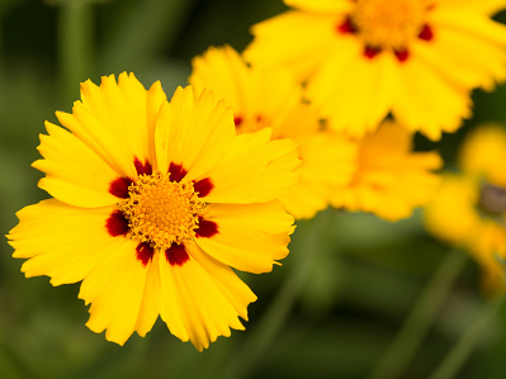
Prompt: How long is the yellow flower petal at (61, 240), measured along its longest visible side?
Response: 0.019 m

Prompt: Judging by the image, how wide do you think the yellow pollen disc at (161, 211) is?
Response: 0.012 m

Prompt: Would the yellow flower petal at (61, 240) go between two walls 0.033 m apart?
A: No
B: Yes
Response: B

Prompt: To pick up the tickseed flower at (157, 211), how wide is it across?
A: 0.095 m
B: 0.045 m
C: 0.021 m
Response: B

